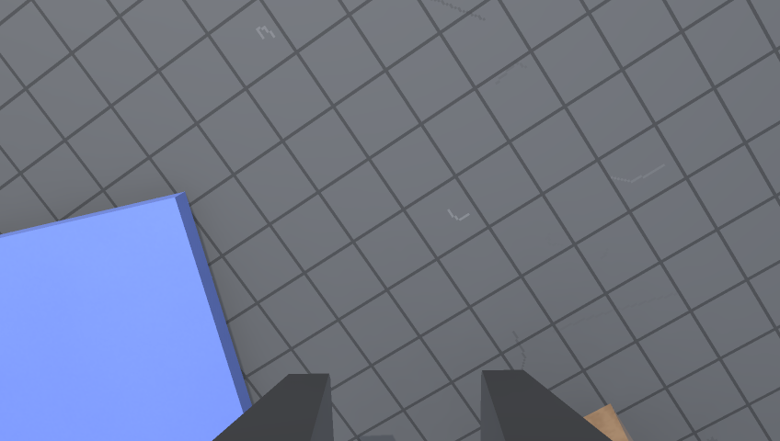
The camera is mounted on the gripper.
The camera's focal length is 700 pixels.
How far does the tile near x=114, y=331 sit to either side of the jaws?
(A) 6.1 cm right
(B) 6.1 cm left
B

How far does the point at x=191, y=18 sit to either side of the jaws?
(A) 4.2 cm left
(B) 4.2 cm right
A

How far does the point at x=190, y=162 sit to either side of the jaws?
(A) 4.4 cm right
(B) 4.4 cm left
B

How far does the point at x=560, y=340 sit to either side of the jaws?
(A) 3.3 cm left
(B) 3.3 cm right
B

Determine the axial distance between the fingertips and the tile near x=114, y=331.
1.8 cm

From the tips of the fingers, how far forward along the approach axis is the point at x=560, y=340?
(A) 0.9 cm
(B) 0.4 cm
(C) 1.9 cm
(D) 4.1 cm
C

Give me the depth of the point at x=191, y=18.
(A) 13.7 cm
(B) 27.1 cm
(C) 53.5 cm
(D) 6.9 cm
A

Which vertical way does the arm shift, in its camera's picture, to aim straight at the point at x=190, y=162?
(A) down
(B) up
B

